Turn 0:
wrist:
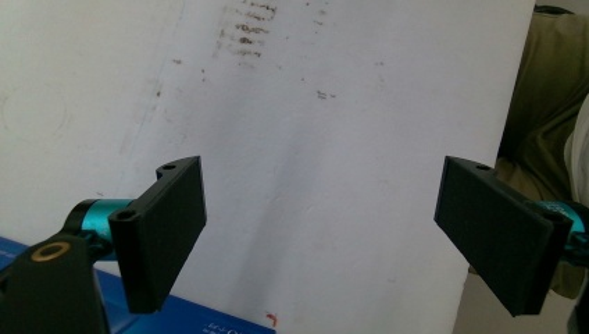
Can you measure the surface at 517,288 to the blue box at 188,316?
The actual distance between the surface at 517,288 and the blue box at 188,316 is close to 8.9 inches.
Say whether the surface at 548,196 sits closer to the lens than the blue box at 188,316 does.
no
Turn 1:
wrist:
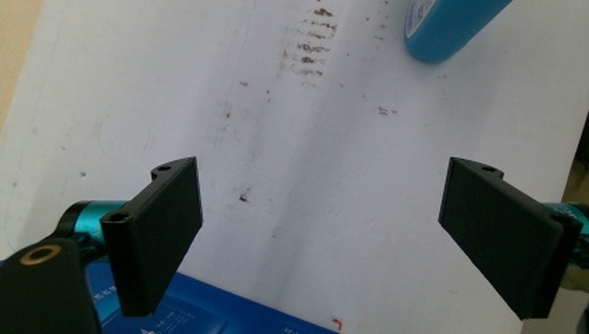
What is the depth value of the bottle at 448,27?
The camera sees the bottle at 448,27 at a depth of 8.0 inches.
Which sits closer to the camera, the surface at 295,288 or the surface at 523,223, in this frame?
Of the surface at 295,288 and the surface at 523,223, the camera is closer to the surface at 523,223.
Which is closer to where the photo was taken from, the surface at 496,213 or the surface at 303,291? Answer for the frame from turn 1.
Comparing the surface at 496,213 with the surface at 303,291, the nearer to the camera is the surface at 496,213.
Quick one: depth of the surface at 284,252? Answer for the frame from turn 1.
From where the picture was taken, the surface at 284,252 is about 10.5 inches away.
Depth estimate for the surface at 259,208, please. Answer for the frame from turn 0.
Looking through the camera, the surface at 259,208 is about 9.8 inches away.
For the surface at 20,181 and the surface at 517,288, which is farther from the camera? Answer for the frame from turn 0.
Of the surface at 20,181 and the surface at 517,288, the one with the larger depth is the surface at 20,181.
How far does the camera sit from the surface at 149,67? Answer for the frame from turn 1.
From the lens, the surface at 149,67 is about 11.0 inches away.
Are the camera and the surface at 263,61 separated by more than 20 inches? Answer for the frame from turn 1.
no
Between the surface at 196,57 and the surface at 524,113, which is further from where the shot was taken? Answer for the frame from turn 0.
Given the surface at 524,113 and the surface at 196,57, the farther one from the lens is the surface at 524,113.
